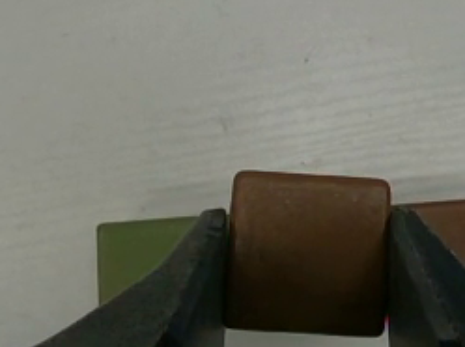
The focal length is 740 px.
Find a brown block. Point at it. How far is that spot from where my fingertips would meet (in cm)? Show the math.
Where the fingertips would meet: at (312, 212), depth: about 14.9 cm
Brown block: at (307, 271), depth: about 13.4 cm
Ahead = object depth - fingertip depth = 13.4 - 14.9 = -1.5 cm
Right of the fingertips: about -0.1 cm
Down from the fingertips: about 0.9 cm
Straight-line distance = sqrt(ahead^2 + right^2 + down^2) = sqrt((-1.5)^2 + (-0.1)^2 + 0.9^2) = 1.8 cm
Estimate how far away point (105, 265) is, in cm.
20.3
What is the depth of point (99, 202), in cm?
23.3
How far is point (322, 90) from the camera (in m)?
0.239
